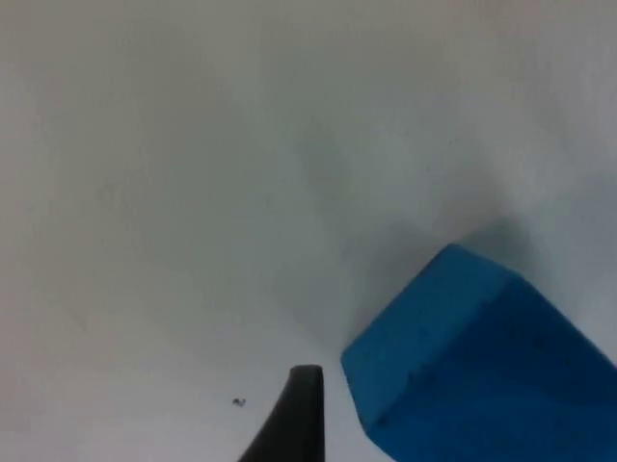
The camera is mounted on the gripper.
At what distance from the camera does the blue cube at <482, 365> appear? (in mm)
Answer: 128 millimeters.
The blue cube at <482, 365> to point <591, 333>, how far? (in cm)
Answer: 7.0 centimeters
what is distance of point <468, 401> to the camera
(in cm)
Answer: 12.9 centimeters, roughly.
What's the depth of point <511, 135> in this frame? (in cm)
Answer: I'd estimate 17.3 centimeters.
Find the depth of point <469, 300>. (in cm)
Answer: It's 13.5 centimeters away.
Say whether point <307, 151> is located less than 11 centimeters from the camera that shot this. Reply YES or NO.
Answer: NO
